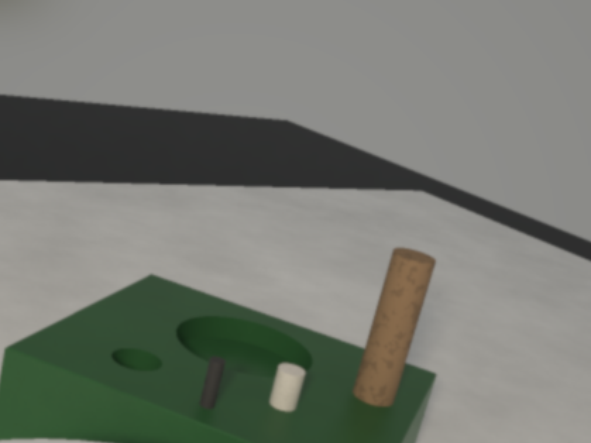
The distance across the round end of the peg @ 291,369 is 8 mm.
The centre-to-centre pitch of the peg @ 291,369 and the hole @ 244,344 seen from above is 42 mm.
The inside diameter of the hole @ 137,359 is 16 mm.
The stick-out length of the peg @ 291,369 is 12 mm.
